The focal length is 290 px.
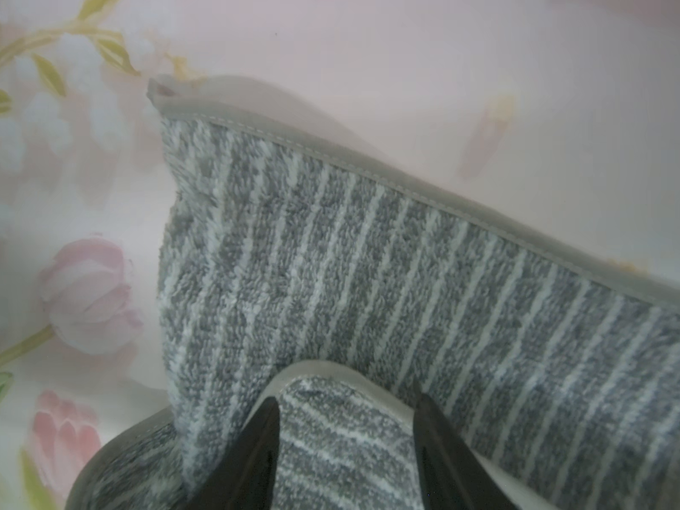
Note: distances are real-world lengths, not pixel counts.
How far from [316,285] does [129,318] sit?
120mm

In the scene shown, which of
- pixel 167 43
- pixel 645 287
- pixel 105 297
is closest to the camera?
pixel 645 287

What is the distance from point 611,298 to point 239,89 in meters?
0.186

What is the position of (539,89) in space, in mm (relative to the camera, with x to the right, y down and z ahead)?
(82, -63, 114)

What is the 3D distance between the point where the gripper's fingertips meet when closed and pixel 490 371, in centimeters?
7.1

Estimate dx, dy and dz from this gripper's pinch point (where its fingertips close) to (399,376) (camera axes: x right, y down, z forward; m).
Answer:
(0.025, 0.003, 0.035)

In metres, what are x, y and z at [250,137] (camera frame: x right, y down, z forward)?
(-0.042, -0.052, 0.134)

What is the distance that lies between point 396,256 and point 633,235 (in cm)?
9.5

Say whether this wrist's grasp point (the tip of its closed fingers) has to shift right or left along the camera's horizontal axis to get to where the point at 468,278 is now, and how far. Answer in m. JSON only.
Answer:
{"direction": "right", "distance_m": 0.054}

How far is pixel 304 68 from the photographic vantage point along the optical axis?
0.131 metres

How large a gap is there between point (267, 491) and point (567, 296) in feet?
0.429

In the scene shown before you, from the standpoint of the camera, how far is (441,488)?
0.235 feet

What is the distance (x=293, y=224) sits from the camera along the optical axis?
12.9 cm

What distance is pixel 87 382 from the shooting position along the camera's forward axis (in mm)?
181

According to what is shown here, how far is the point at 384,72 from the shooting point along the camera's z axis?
0.125 metres

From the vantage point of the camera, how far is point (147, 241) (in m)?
0.158

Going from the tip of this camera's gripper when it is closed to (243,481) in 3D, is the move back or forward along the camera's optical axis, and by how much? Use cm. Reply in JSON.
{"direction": "back", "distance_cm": 3.1}

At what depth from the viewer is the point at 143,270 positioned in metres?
0.161

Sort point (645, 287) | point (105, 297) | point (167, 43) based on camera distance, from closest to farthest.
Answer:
point (645, 287) → point (167, 43) → point (105, 297)

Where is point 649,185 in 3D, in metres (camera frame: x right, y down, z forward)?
(0.123, -0.026, 0.111)

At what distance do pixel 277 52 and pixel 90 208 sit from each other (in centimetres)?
13.3

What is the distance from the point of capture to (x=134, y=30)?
147 mm

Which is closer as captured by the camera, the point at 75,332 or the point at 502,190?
the point at 502,190

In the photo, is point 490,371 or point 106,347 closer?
point 490,371

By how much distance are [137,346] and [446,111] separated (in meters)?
0.202

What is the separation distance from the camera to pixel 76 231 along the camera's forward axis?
0.168 m

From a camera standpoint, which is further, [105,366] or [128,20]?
[105,366]
